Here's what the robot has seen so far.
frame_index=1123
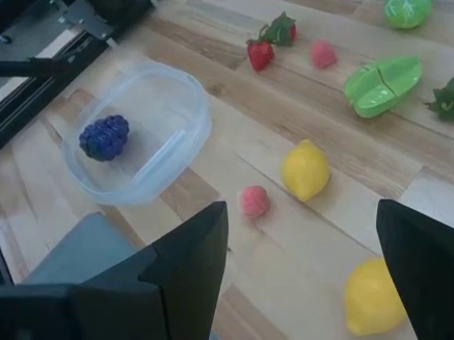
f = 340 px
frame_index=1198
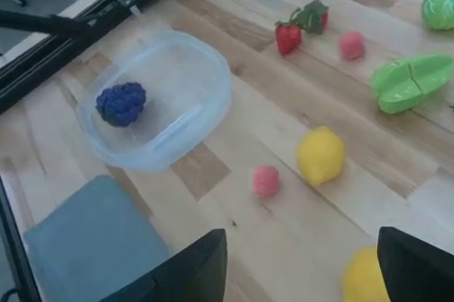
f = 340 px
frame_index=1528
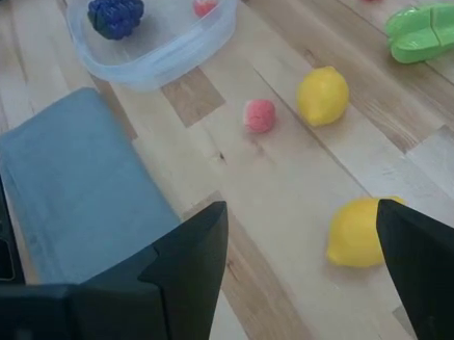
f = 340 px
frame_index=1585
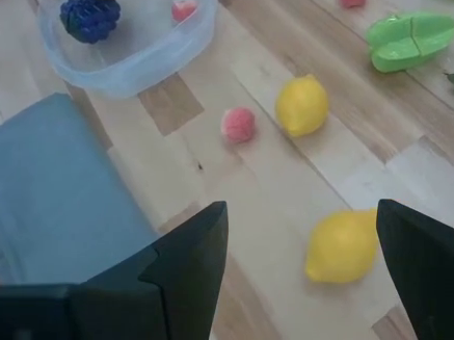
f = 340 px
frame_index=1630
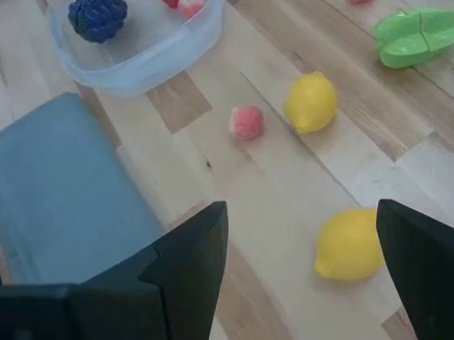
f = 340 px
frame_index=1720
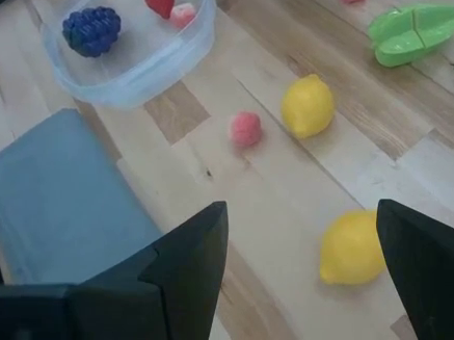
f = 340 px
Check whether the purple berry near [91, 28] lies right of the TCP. No
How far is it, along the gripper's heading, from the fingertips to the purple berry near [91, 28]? Around 0.280 m
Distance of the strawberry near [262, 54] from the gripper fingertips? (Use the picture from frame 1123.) Around 0.331 m
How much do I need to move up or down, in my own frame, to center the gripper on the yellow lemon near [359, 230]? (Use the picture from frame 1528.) Down 0.066 m
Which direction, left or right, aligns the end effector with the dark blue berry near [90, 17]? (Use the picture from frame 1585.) Left
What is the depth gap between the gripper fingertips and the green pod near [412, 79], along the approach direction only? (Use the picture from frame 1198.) Around 0.222 m
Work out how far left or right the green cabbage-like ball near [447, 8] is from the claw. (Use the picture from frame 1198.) Right 0.162 m
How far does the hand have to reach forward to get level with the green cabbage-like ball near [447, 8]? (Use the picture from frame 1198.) Around 0.279 m
